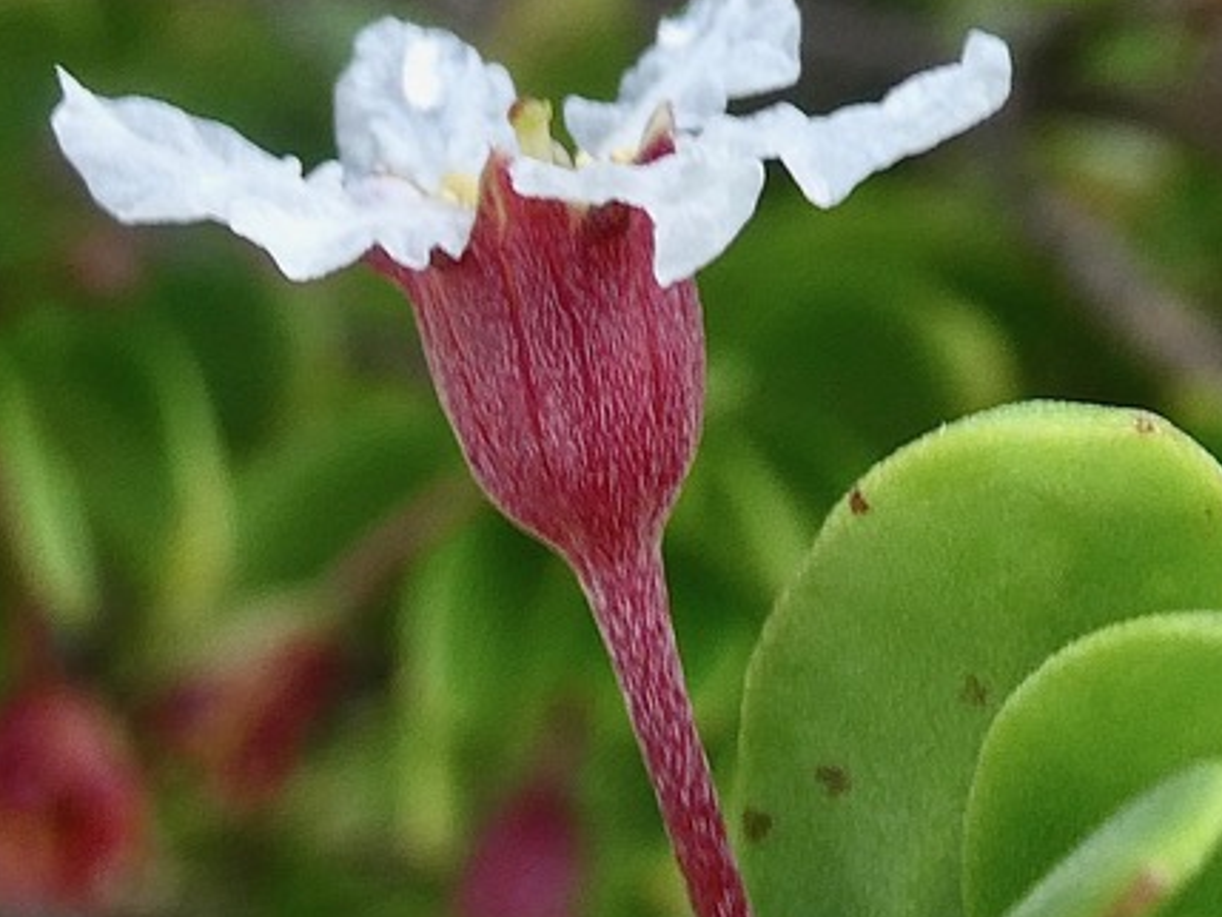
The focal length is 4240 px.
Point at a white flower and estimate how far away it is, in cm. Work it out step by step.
Location: (471, 123)
Opposite edges: (86, 183), (1004, 95)
Apparent span = √((1004 - 86)² + (183 - 95)²) = 922 px
Actual span ≈ 2.0 cm
Depth = focal length × actual span / apparent span = 4240 × 2.0 / 922 = 9.2 cm
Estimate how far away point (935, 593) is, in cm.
9.5
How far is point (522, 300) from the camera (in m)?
0.095
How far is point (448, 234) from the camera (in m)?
0.093
